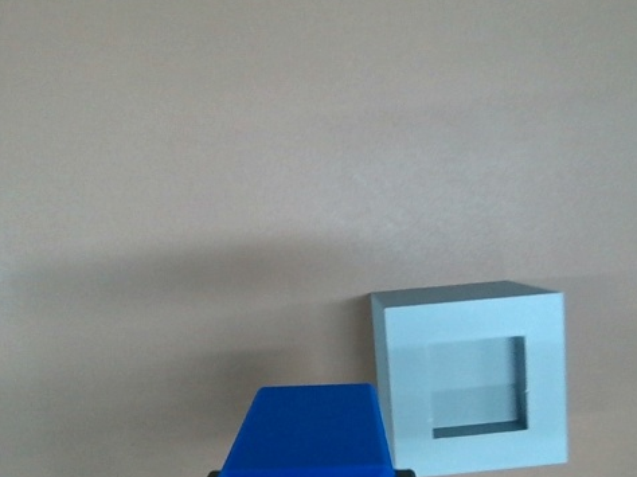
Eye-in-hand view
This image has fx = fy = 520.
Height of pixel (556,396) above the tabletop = 8.0 cm
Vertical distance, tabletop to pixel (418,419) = 7.9 cm
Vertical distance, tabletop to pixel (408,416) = 7.9 cm
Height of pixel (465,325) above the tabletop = 7.7 cm
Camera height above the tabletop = 33.2 cm
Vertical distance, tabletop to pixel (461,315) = 7.7 cm
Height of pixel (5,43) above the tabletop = 0.0 cm
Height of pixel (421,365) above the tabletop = 7.8 cm
